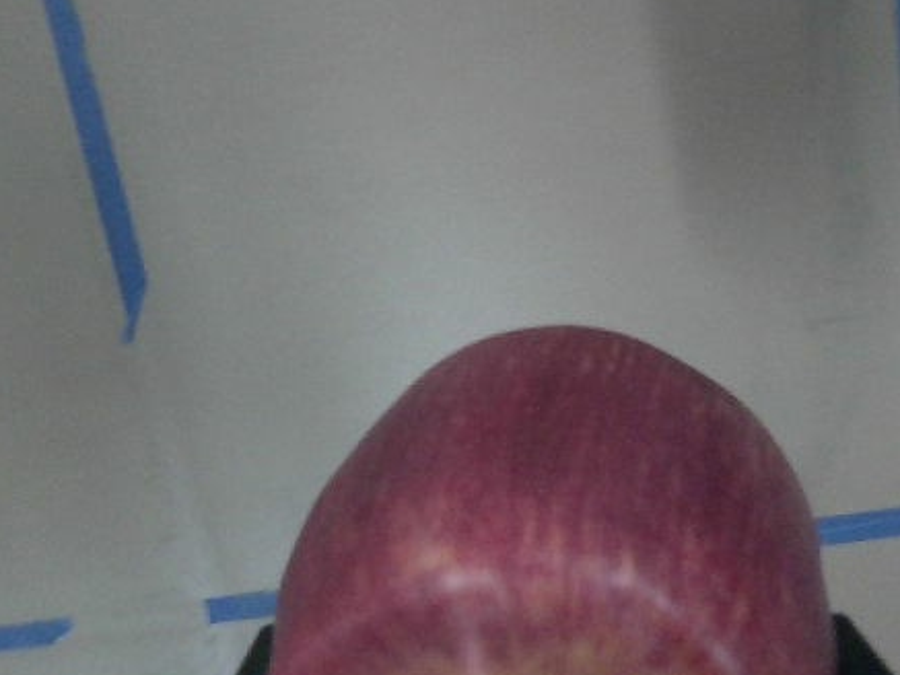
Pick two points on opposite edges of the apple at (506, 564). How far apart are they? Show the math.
Real size ≈ 7.6 cm
Opposite edges: (289, 564), (818, 564)
Size in pixels = 818 - 289 = 529 px
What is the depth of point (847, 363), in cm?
28.6
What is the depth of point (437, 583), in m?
0.119
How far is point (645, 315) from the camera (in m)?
0.289
